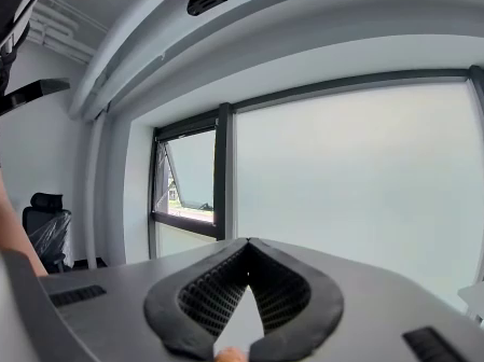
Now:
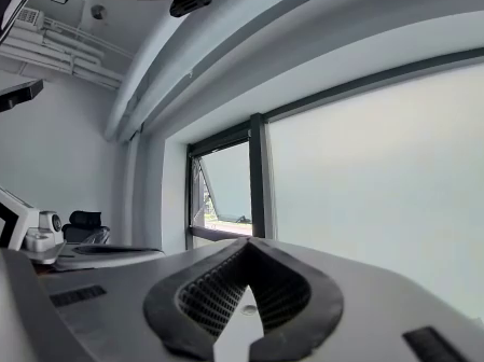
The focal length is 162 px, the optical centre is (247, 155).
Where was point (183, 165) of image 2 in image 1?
[149, 149]
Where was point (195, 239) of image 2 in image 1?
[158, 225]
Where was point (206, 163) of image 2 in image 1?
[172, 148]
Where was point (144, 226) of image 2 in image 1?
[106, 211]
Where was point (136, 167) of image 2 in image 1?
[100, 148]
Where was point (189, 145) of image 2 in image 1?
[155, 129]
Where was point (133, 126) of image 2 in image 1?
[99, 105]
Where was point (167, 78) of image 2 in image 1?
[138, 58]
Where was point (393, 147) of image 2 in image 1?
[351, 148]
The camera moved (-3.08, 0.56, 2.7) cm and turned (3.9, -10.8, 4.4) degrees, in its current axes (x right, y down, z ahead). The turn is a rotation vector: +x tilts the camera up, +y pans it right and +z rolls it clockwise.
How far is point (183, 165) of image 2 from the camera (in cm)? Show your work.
Same point in image 1: (149, 149)
Lens distortion: too large to triangulate
Depth by eye ≈ 159.6 cm
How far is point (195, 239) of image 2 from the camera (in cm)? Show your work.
Same point in image 1: (158, 225)
Lens distortion: too large to triangulate
Depth by eye ≈ 146.4 cm
